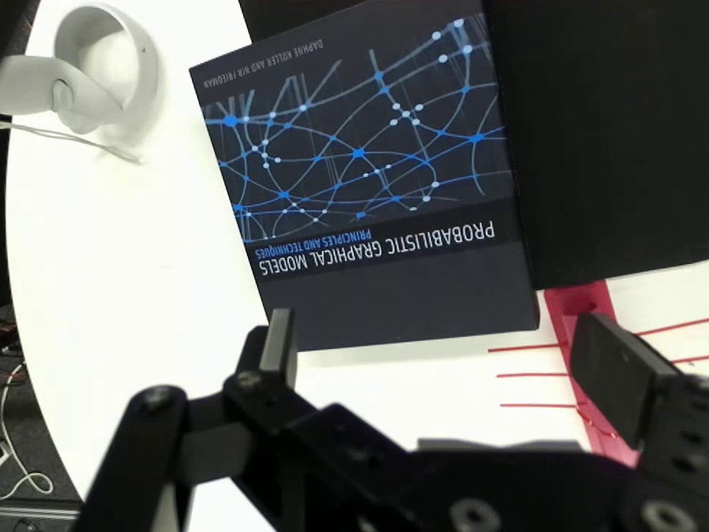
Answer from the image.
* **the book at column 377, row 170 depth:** 355 millimetres
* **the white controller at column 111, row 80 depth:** 447 millimetres
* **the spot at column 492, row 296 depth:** 357 millimetres
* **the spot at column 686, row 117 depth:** 339 millimetres
